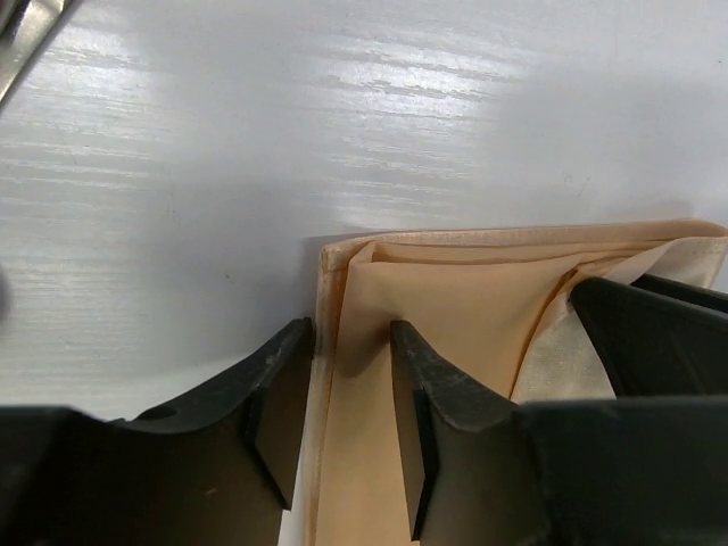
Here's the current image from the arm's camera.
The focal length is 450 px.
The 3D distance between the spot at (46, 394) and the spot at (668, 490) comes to 16 cm.
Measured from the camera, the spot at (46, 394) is 14 cm away.
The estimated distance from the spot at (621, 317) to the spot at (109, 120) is 17 cm.
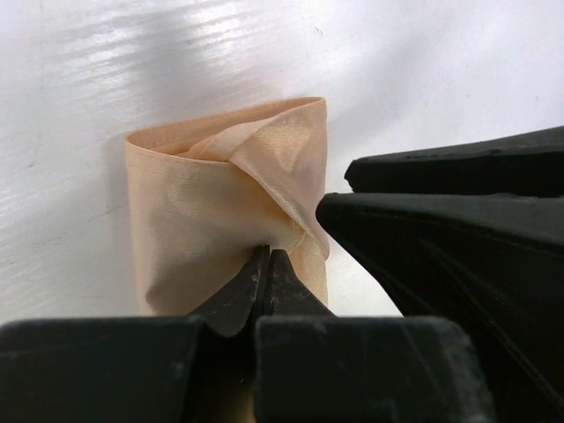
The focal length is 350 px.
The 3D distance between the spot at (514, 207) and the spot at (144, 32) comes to 12 cm.
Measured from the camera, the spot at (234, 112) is 14 cm away.
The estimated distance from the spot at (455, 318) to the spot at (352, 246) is 3 cm.
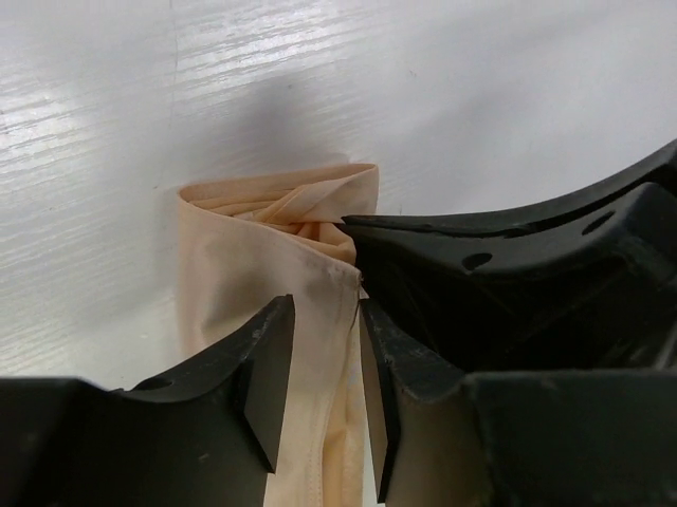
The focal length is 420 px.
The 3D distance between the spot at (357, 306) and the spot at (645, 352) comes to 9 cm.
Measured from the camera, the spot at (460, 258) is 12 cm away.
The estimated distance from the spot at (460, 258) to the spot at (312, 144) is 10 cm.
